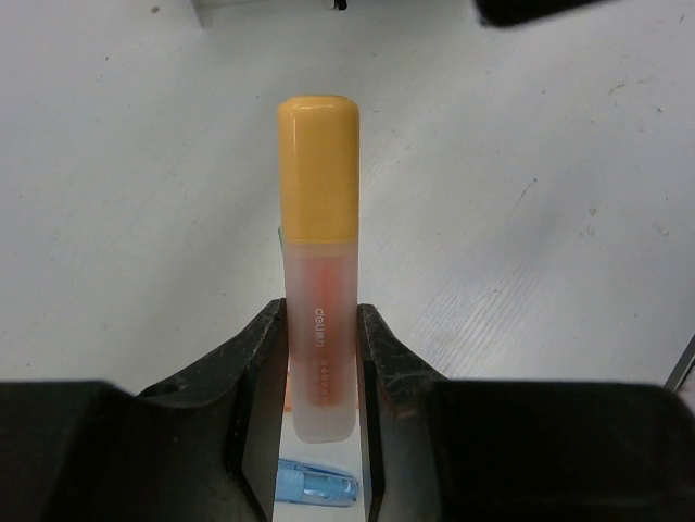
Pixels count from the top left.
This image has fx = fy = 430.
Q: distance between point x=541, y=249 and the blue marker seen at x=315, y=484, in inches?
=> They're about 9.0 inches apart.
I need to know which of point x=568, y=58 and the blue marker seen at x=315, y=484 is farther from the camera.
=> It's point x=568, y=58.
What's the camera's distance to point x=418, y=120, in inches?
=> I'd say 12.9 inches.
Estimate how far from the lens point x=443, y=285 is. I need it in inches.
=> The camera is 12.2 inches from point x=443, y=285.
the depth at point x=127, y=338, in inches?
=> Depth: 12.0 inches.
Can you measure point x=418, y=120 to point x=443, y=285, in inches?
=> Approximately 5.1 inches.
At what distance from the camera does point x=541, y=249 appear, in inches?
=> Point x=541, y=249 sits about 12.3 inches away.
